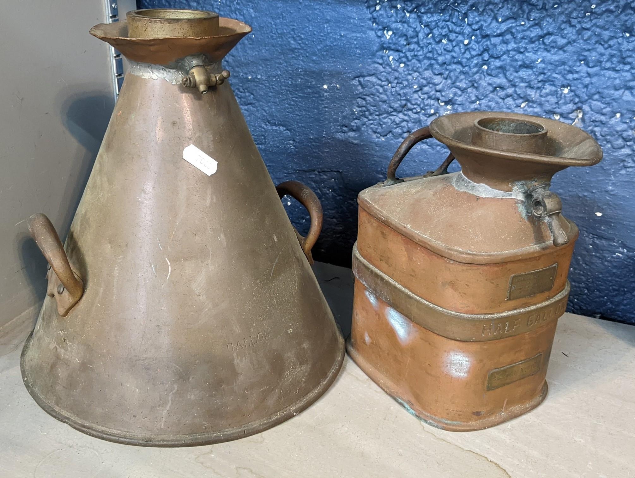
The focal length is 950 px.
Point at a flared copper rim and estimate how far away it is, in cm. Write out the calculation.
Position in the image: (554, 134)
Opposite edges: (430, 126), (601, 149)
Size in pixels = sqrt((601 - 430)^2 + (149 - 126)^2) = 173 px
Real size: about 12.0 cm
Distance = focal length * real size / size in pixels = 950 * 12.0 / 173 = 65.9 cm
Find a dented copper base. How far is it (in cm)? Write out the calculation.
Position in the image: (448, 367)
Opposite edges: (348, 340), (545, 394)
Size in pixels = sqrt((545 - 348)^2 + (394 - 340)^2) = 204 px
Real size: about 14.6 cm
Distance = focal length * real size / size in pixels = 950 * 14.6 / 204 = 68.0 cm
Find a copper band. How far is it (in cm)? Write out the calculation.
Position in the image: (457, 319)
Opposite edges: (356, 277), (556, 319)
Size in pixels = sqrt((556 - 356)^2 + (319 - 277)^2) = 204 px
Real size: about 14.1 cm
Distance = focal length * real size / size in pixels = 950 * 14.1 / 204 = 65.7 cm
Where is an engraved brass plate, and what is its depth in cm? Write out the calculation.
Position in the image: (514, 372)
Opposite edges: (487, 383), (541, 360)
Size in pixels = sqrt((541 - 487)^2 + (383 - 360)^2) = 59 px
Real size: about 4.2 cm
Distance = focal length * real size / size in pixels = 950 * 4.2 / 59 = 67.6 cm
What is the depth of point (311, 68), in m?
0.849
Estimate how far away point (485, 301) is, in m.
0.635
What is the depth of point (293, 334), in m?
0.681
